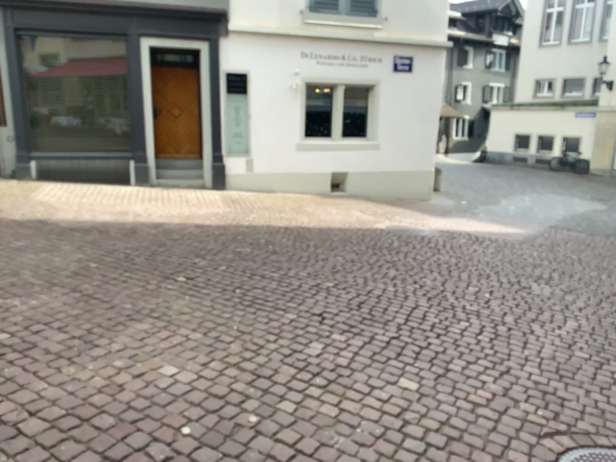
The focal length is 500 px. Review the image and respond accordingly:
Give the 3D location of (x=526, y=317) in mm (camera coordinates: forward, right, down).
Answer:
(4328, 1923, 741)

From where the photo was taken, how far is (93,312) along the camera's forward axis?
3439mm

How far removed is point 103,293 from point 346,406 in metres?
2.21

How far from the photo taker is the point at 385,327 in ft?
12.4

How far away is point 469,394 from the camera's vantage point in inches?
113

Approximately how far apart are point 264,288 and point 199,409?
198 centimetres

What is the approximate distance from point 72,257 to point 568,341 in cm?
439

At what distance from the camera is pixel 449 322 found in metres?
4.04

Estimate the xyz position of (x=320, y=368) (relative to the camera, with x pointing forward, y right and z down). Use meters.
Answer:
(2.97, 0.10, 0.81)

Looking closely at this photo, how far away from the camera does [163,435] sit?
7.15 feet

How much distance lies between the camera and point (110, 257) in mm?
4934

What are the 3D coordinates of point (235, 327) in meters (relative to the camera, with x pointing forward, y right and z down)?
(3.44, -0.46, 0.65)

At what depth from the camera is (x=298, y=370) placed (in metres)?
2.91

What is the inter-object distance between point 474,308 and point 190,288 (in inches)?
97.5

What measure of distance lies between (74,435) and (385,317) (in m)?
2.47

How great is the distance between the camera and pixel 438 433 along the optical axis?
2.45 m

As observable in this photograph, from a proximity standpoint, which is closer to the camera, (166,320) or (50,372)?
(50,372)

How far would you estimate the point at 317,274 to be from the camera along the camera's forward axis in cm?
496

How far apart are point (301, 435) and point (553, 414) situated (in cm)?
145
